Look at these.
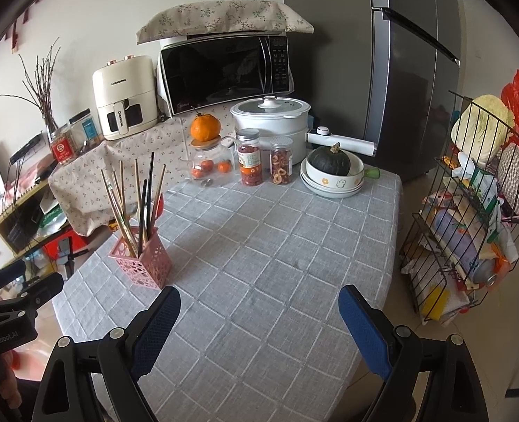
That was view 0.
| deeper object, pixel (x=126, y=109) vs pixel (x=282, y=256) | pixel (x=126, y=109) |
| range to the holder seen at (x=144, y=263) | 30.4 centimetres |
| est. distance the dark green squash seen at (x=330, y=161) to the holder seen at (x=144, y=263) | 43.6 centimetres |
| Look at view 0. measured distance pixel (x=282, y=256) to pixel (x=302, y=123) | 37.4 centimetres |
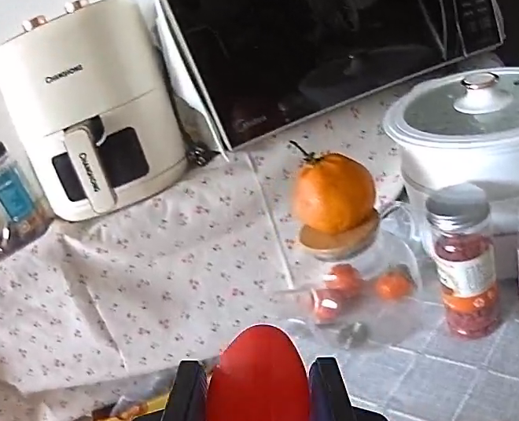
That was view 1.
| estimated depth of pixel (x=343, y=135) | 68.7 centimetres |
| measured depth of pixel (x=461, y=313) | 42.8 centimetres |
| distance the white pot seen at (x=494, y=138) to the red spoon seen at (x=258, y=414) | 38.2 centimetres |
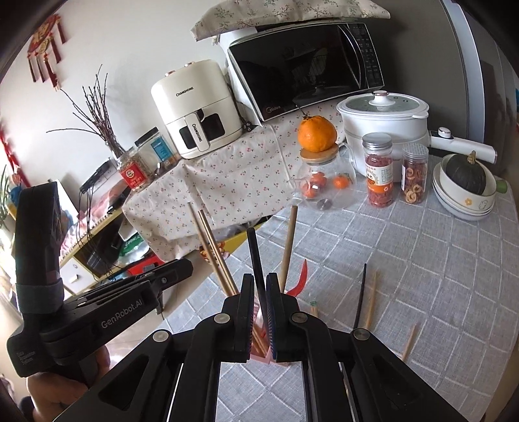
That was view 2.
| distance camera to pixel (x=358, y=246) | 33.0 centimetres |
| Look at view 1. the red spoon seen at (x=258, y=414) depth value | 10.6 centimetres |
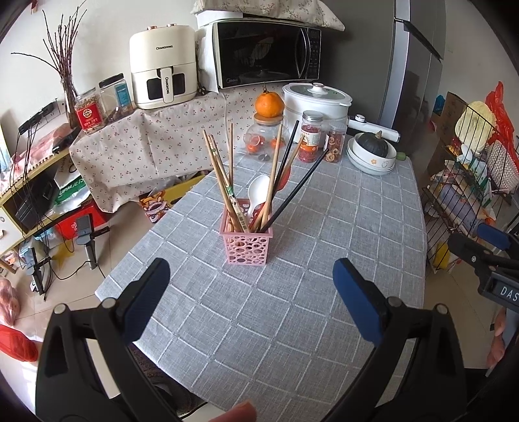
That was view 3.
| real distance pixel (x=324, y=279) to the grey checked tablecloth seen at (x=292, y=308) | 8.1 centimetres |
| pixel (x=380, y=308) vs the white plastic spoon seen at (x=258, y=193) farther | the white plastic spoon seen at (x=258, y=193) |
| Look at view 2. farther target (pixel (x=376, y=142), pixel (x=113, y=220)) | pixel (x=113, y=220) |
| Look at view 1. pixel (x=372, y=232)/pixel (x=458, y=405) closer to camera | pixel (x=458, y=405) |
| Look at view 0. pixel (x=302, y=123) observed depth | 55.5 centimetres |
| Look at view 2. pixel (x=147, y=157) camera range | 55.7 centimetres |
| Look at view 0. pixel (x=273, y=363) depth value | 25.5 centimetres |
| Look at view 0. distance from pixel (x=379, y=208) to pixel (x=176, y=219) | 50.6 centimetres |
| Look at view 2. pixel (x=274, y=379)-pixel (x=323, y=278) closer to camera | pixel (x=274, y=379) |
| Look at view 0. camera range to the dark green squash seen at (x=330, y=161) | 47.2 centimetres |
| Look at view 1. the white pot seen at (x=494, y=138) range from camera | 40.1 centimetres |
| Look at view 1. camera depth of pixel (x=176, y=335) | 71.8 centimetres |
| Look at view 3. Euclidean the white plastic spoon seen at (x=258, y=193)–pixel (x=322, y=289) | 20.5 centimetres |
